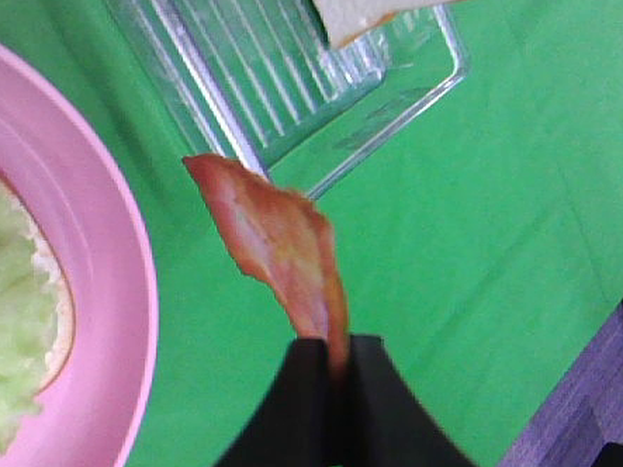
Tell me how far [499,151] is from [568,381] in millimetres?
1433

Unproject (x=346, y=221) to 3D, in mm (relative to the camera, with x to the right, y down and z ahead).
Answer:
(17, -6, 344)

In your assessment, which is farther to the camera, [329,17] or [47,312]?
[329,17]

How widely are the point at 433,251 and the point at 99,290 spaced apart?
195 mm

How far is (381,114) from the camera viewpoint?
1.034 feet

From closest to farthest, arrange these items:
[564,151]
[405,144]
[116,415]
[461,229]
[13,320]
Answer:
[13,320], [116,415], [405,144], [461,229], [564,151]

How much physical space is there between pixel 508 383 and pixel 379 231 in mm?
142

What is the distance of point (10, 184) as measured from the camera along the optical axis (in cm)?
22.7

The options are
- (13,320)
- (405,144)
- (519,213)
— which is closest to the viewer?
(13,320)

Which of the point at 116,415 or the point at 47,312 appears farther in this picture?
the point at 116,415

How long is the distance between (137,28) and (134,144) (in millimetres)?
46

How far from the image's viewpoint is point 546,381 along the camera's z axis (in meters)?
0.450

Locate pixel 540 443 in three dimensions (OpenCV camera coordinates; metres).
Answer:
(0.528, 0.483, 1.617)

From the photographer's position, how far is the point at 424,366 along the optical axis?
379mm

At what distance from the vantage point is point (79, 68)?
261mm

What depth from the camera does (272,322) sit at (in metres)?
0.316

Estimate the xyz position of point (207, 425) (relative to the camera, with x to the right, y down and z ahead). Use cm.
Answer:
(-4.3, 8.0, 29.6)

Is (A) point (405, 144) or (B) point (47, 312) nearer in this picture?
(B) point (47, 312)

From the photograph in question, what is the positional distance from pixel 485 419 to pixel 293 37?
0.810 feet

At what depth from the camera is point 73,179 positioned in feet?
0.789

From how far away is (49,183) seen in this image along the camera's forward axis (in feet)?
0.792

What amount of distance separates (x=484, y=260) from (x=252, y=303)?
0.538ft

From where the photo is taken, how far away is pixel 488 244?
16.26 inches
